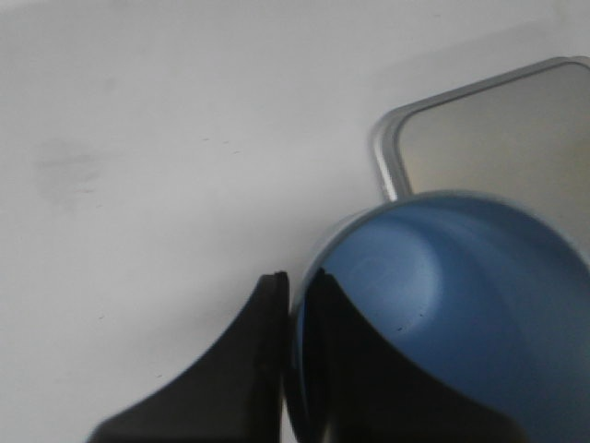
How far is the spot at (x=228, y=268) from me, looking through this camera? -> 28.2 centimeters.
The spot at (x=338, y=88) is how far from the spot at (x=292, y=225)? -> 9.6 centimeters.
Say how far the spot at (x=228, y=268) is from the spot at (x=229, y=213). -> 3.4 centimeters.
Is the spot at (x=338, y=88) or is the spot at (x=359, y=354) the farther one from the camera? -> The spot at (x=338, y=88).
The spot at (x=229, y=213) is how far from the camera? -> 28.5 centimeters.
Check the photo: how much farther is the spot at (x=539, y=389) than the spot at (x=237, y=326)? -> 5.4 centimeters.
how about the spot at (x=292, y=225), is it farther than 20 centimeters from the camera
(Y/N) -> Y.
